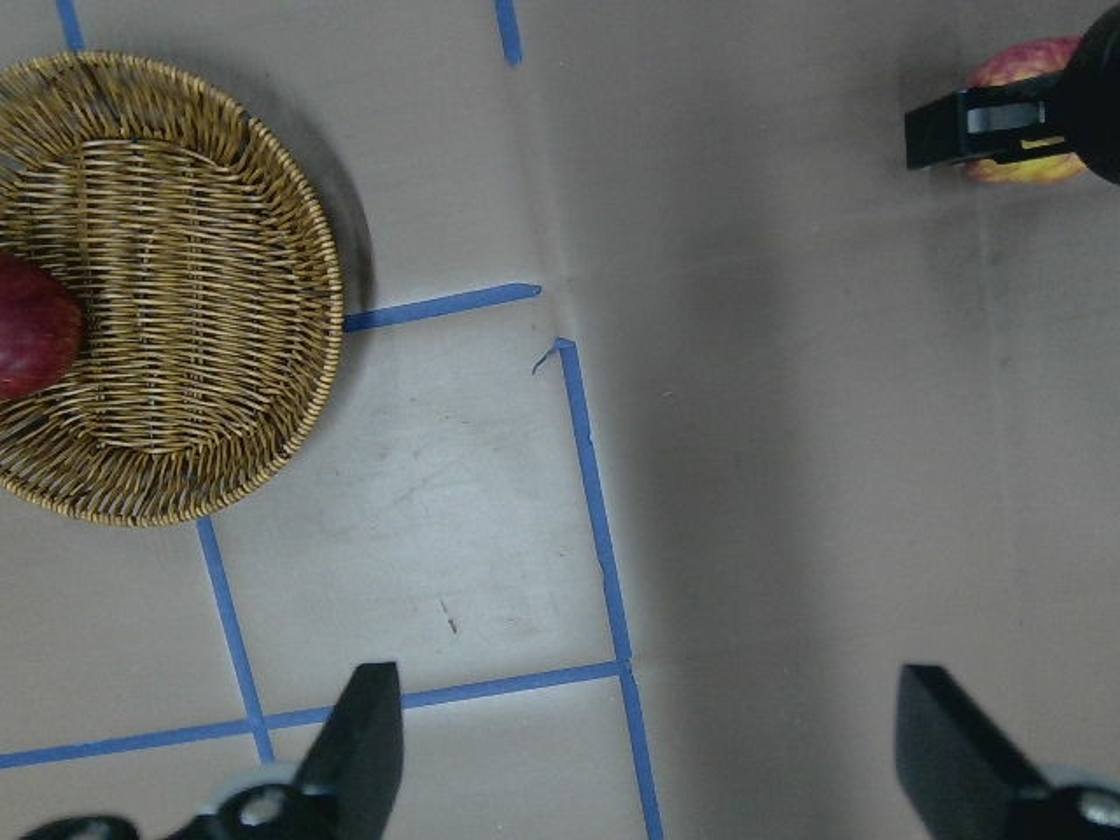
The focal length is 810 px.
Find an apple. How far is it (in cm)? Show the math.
Location: (41, 314)
Endpoints: (41, 270), (41, 389)
Size in the image = 389 − 270 = 119 px
Physical size ≈ 6.2 cm
Depth = focal length × physical size ÷ size in the image = 810 × 6.2 ÷ 119 = 42.2 cm
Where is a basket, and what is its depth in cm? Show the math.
Location: (149, 191)
Endpoints: (171, 69), (171, 522)
Size in the image = 522 − 69 = 453 px
Physical size ≈ 24.1 cm
Depth = focal length × physical size ÷ size in the image = 810 × 24.1 ÷ 453 = 43.1 cm
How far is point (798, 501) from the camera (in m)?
0.473
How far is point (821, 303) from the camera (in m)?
0.455
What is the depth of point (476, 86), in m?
0.440
